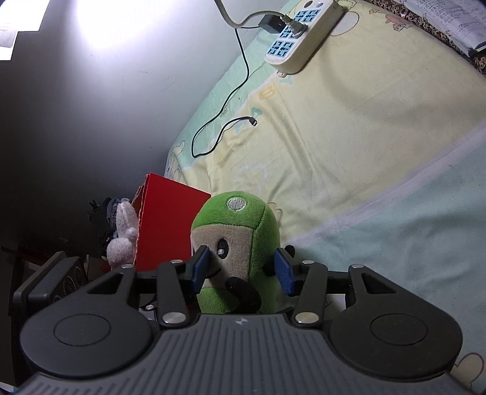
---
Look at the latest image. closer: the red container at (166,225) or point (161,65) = the red container at (166,225)
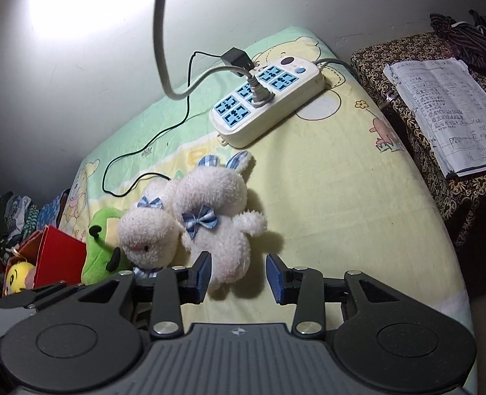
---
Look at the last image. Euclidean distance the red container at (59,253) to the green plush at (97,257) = 7.4 cm
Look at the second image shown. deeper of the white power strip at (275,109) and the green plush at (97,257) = the white power strip
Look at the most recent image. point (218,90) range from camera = 45.5 cm
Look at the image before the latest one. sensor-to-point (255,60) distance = 47.3 cm
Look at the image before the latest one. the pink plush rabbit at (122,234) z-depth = 33.0 cm
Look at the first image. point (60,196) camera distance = 105.2 cm
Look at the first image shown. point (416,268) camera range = 12.9 cm
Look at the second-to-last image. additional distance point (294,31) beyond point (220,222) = 13.9 cm
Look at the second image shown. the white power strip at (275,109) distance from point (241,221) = 16.6 cm
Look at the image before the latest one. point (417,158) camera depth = 15.1 cm
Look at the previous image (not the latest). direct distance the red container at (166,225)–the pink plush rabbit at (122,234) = 8.2 cm
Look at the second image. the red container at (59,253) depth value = 26.1 cm
